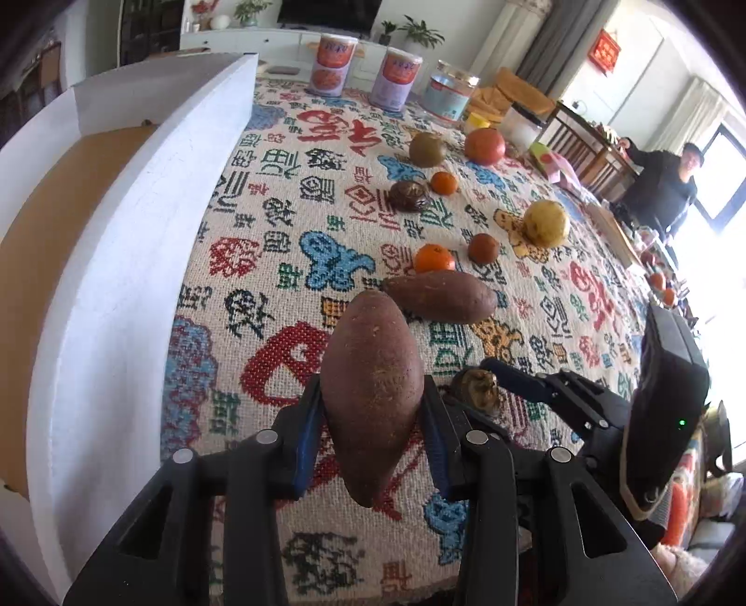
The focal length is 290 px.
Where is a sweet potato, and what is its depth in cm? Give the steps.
Pixel: (371, 365)
Opposite edges: (320, 385), (416, 411)
Apparent span = sqrt((416 - 320)^2 + (411 - 385)^2) = 99 px
Physical span ≈ 3.6 cm
Distance = focal length * physical span / apparent span = 290 * 3.6 / 99 = 10.5 cm
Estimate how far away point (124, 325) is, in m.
0.091
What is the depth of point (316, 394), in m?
0.103
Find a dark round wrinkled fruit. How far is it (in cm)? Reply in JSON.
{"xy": [408, 196], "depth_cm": 26.0}
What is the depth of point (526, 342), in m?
0.236
